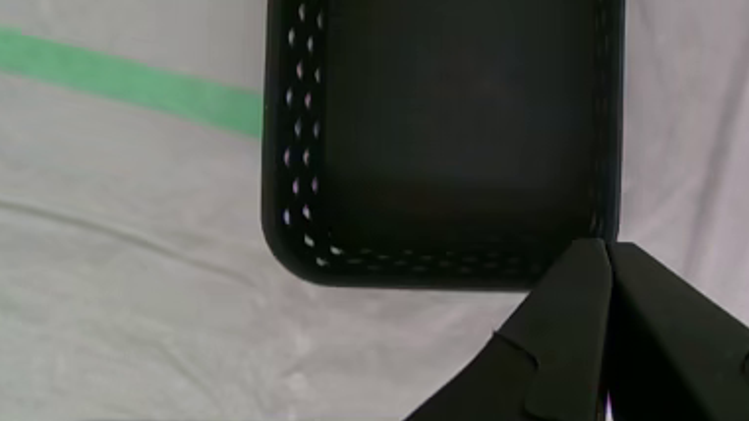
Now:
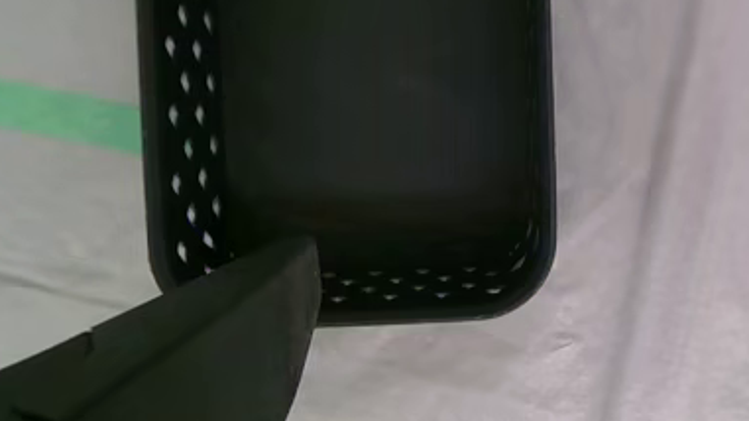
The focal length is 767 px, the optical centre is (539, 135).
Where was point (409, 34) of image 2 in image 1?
[494, 42]
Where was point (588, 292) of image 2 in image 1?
hidden
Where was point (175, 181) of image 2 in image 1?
[286, 156]
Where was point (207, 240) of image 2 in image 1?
[306, 213]
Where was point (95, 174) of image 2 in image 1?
[211, 150]
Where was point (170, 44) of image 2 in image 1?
[291, 36]
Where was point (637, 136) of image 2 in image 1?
[695, 146]
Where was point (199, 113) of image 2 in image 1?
[308, 99]
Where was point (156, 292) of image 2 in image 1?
[255, 258]
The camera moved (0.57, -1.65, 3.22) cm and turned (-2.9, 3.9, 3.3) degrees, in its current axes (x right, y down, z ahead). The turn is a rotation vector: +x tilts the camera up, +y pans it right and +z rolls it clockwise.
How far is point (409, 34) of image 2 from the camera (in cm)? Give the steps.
In image 1: (494, 42)
Lens distortion: small
With the camera's turn undone = (494, 42) rotated by (2.9, -3.9, -3.3) degrees = (434, 6)
Shift in y = 6 - 34 = -28 px
Pixels from centre = 6 - 135 = -129 px
Depth = (focal length × move down - pixels from centre × move ahead) / shift = (767 × (-1.65) - (-129) × 3.22) / (-28) = (-1265.55 - (-415.38)) / (-28) = -850.17 / (-28) = 30.4 cm
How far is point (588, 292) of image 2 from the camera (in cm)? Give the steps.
In image 1: hidden, so can't triangulate
Depth ≈ 31.7 cm
